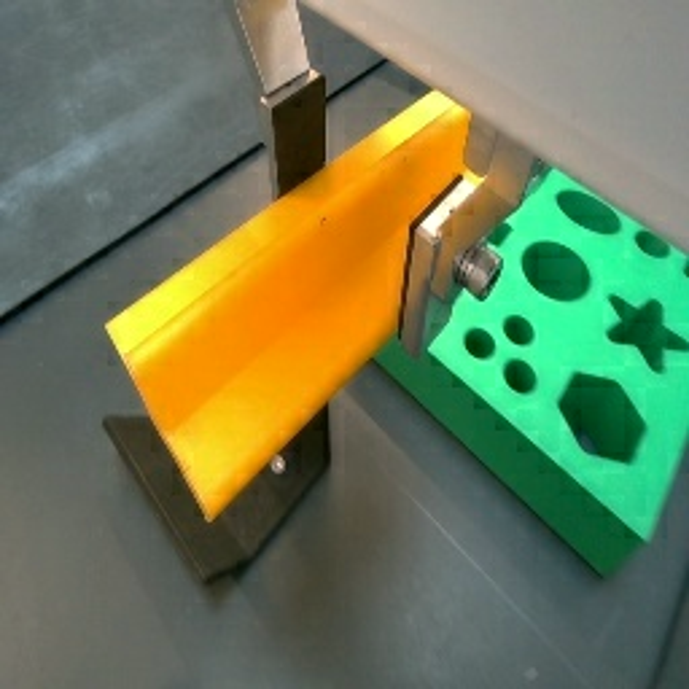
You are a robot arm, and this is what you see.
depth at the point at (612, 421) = 289 mm
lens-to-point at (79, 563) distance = 277 mm
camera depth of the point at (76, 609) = 264 mm
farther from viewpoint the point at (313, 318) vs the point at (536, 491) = The point at (536, 491)
